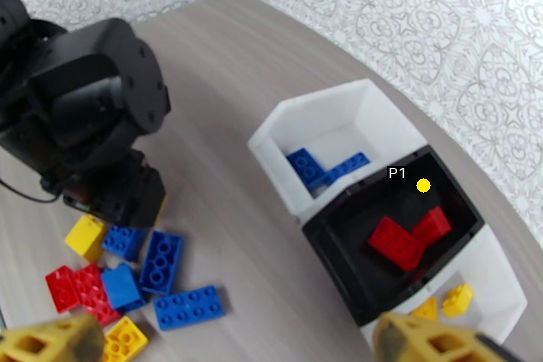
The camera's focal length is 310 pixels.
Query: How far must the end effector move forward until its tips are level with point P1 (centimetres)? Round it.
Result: 24
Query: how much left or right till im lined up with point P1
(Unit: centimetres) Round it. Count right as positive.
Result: 22
